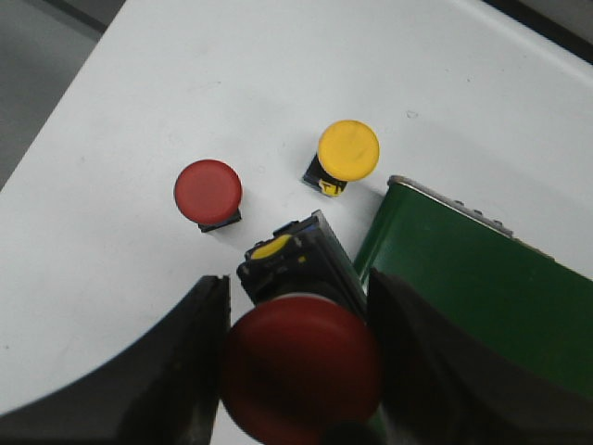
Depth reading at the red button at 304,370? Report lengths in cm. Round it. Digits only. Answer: 10
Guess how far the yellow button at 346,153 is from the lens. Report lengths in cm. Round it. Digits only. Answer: 28
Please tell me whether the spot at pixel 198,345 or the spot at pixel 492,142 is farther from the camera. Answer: spot at pixel 492,142
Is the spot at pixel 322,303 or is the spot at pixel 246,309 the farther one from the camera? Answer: spot at pixel 246,309
